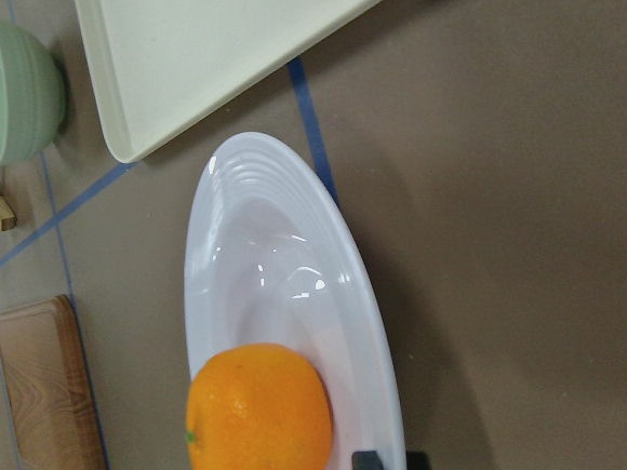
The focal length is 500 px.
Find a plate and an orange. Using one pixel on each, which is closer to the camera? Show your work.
Plate: pixel (282, 265), depth ≈ 24.9 cm
Orange: pixel (261, 411), depth ≈ 20.0 cm
Comparison: 20.0 < 24.9
Closer: orange
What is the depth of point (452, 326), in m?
0.207
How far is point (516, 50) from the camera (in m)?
0.177
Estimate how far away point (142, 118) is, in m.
0.365
